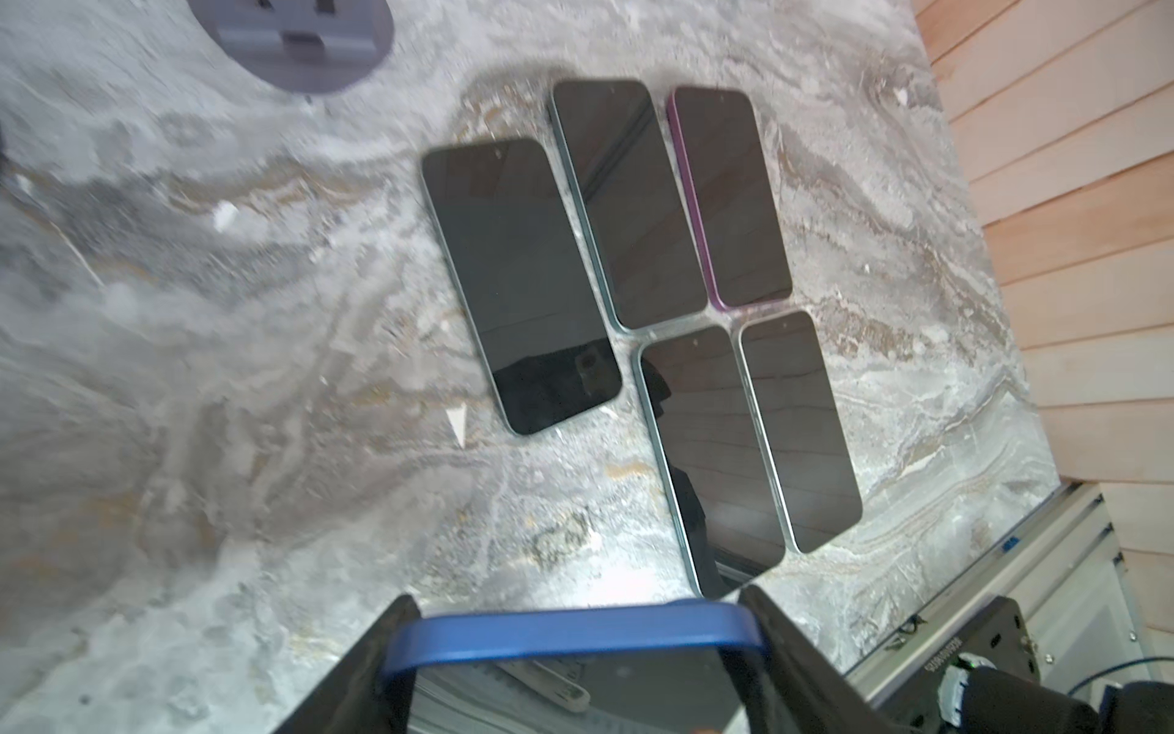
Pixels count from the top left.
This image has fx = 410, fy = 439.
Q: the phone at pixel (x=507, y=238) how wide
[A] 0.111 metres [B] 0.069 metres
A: B
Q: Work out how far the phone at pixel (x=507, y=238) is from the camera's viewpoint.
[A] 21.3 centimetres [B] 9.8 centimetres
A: A
